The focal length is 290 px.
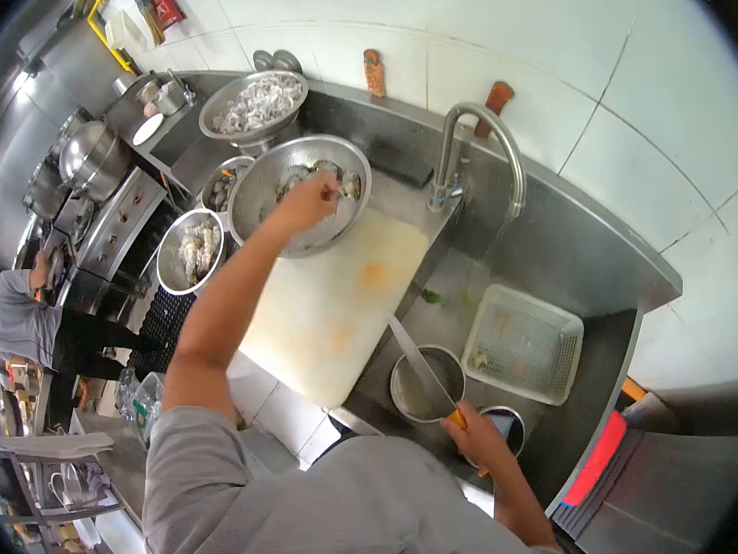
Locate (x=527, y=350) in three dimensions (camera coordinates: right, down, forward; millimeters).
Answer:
(466, 213, 718)

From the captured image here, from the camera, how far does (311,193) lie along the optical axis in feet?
1.237

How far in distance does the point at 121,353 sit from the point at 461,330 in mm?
2369

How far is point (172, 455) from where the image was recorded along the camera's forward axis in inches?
6.27

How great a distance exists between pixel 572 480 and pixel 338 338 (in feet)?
1.966

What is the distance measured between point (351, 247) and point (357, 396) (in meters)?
0.467

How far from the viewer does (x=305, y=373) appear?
50.5 centimetres

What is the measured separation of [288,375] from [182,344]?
0.877 feet

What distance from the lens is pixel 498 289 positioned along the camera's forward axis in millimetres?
791

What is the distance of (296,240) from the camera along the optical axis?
21.41 inches

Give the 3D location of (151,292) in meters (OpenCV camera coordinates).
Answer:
(-1.521, 0.102, 1.560)

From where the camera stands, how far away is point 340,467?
0.317 meters

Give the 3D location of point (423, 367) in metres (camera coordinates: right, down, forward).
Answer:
(0.091, 0.149, 0.449)

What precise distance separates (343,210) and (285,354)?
310 mm

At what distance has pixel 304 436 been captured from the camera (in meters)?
1.242

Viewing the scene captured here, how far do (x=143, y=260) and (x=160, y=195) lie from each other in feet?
1.737

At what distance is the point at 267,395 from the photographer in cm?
125.6

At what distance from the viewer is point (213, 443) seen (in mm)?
189
